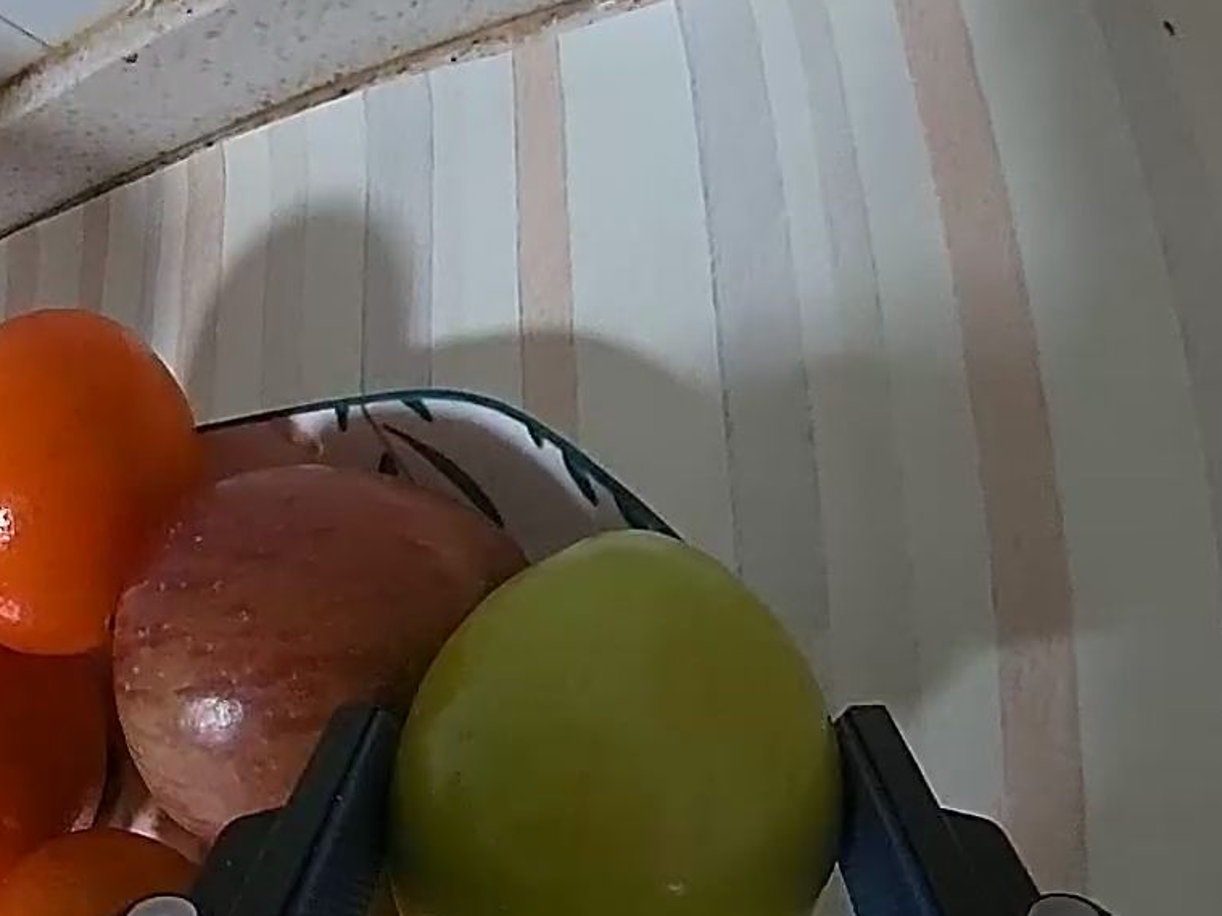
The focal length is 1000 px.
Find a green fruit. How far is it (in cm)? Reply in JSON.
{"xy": [619, 770], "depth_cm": 9.5}
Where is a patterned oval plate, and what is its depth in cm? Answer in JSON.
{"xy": [475, 449], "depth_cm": 16.9}
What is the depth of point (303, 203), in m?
0.227
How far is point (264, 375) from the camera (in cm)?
22.2
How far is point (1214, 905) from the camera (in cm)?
13.5
